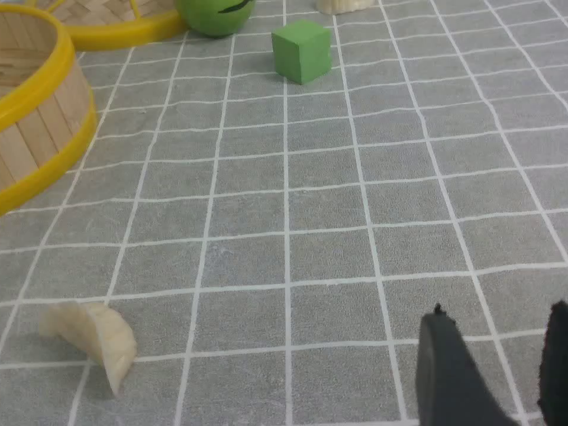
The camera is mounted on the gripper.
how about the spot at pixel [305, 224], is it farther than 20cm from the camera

Yes.

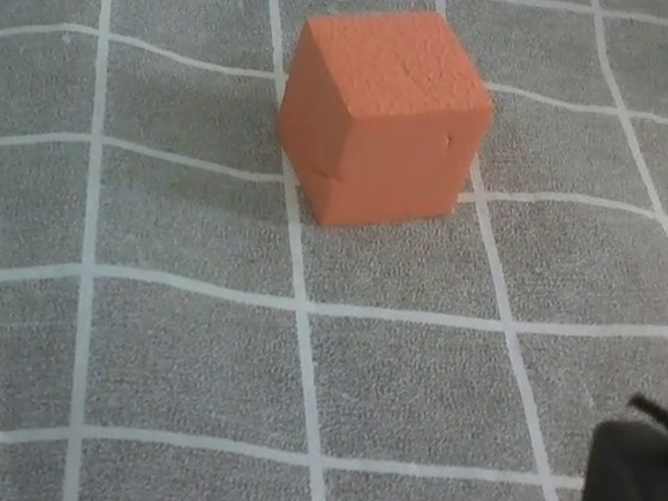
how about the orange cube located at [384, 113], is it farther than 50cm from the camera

No.

